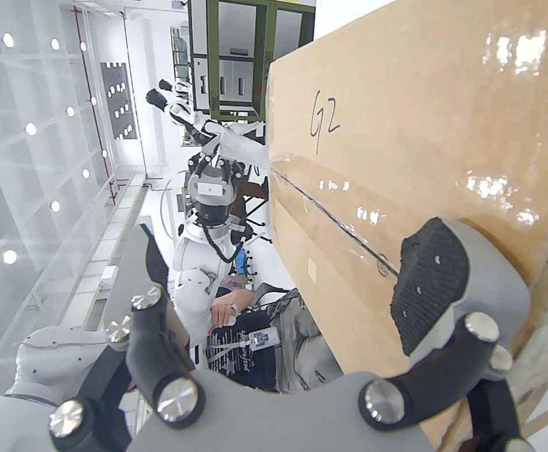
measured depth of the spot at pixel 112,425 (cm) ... 7
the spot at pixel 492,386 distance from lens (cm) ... 7
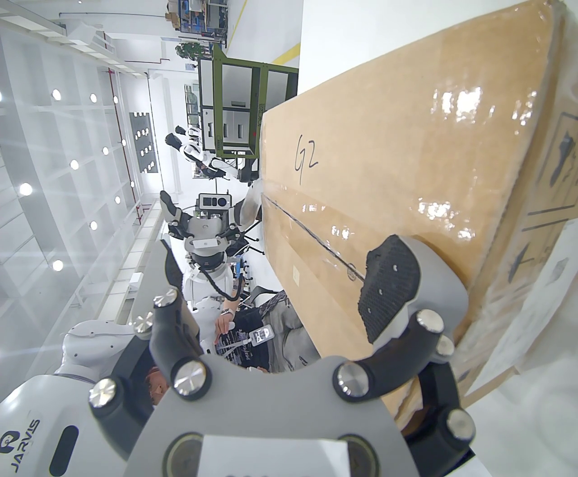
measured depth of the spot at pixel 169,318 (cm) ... 8
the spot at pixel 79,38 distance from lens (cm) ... 402
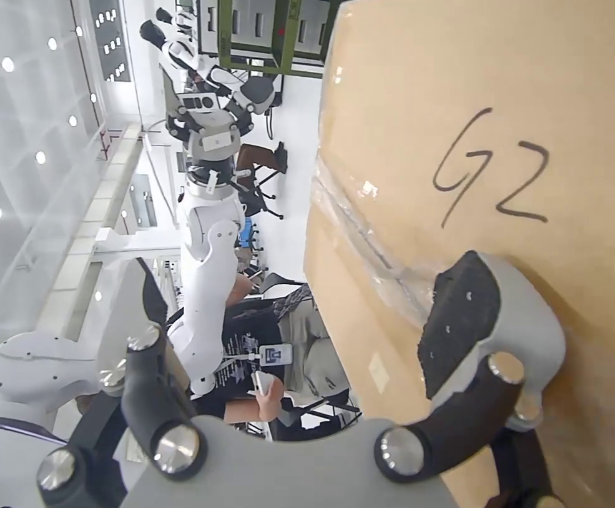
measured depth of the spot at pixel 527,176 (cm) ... 8
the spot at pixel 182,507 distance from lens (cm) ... 5
